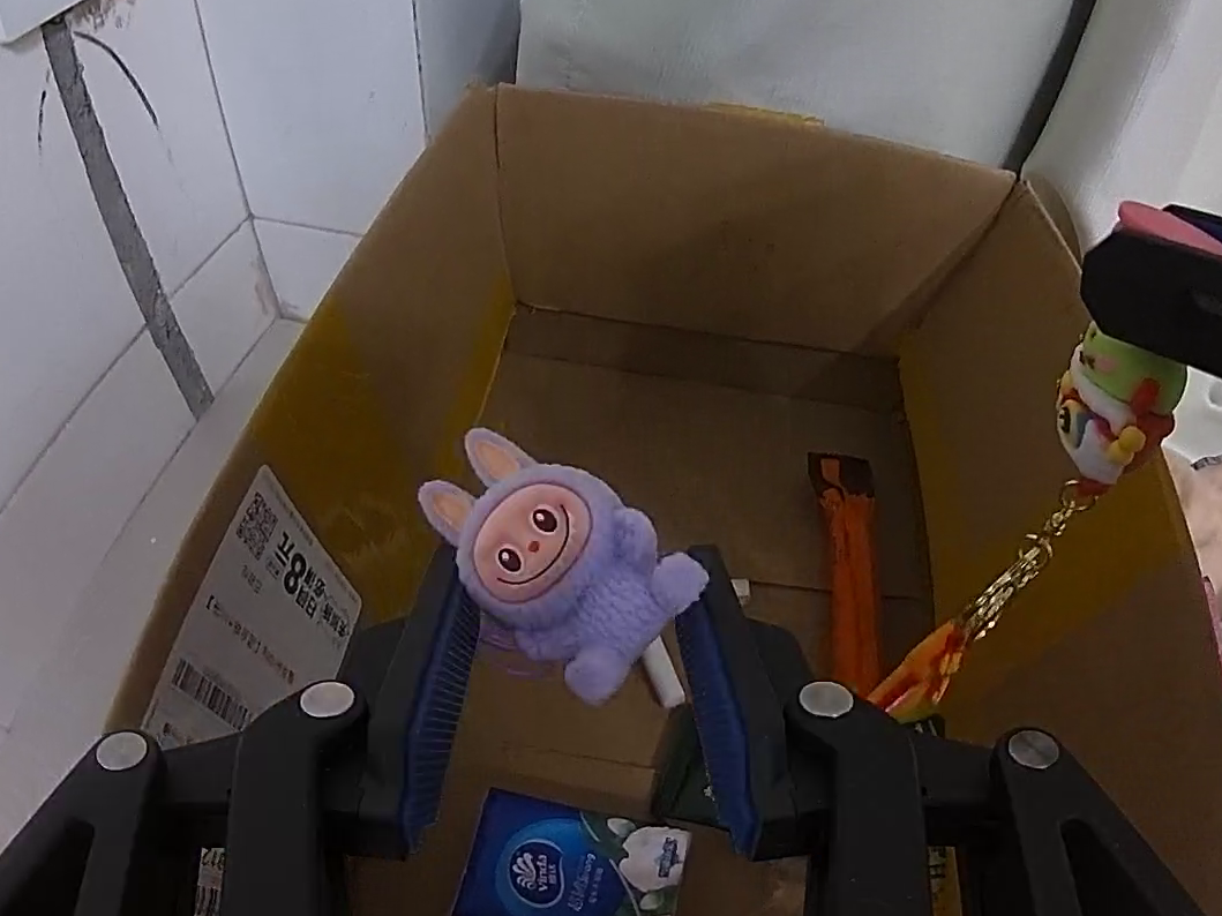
1. Is the claim 'the blue tissue pack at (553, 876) is nearer the camera than the purple plush bunny' true?
No.
2. Would a depth camera at this viewpoint give the blue tissue pack a lesser depth reading than the purple plush bunny?
No.
